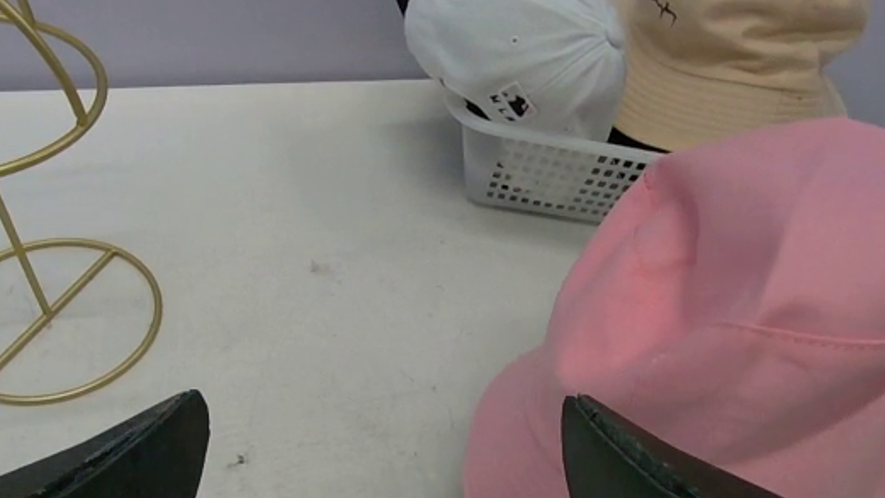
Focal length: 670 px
Q: I need the image direction: is the basket at pixel (520, 169) up or down from the white cap at pixel (524, 39) in this shot?
A: Down
Q: Down or up in the picture: which way must the basket at pixel (520, 169) go to end up at the pink hat?
A: Down
Q: Compared with the pink hat, is the basket at pixel (520, 169) further right or left in the photo?
A: Left
Q: Which direction in the image should the white cap at pixel (524, 39) move to be in line with the gripper? Say right or left.
A: Left
Q: Moving the gripper 0.089 m ahead, are its fingertips left short of the pink hat? (Y/N)
A: N
Q: The basket at pixel (520, 169) is the target. Does the pink hat need to go farther from the camera or closer to it to reach it? Answer with one word.
A: Farther
Q: in terms of distance from the camera, is the pink hat farther or closer than the white cap at pixel (524, 39)?
A: Closer
